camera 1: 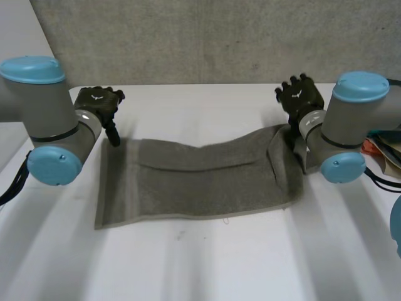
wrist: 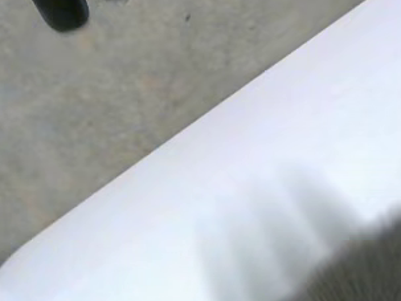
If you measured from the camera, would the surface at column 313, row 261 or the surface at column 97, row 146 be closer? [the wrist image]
the surface at column 313, row 261
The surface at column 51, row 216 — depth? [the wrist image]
approximately 63.7 cm
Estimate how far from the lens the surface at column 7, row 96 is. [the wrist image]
approximately 58.2 cm
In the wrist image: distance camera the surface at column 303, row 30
approximately 58.4 cm
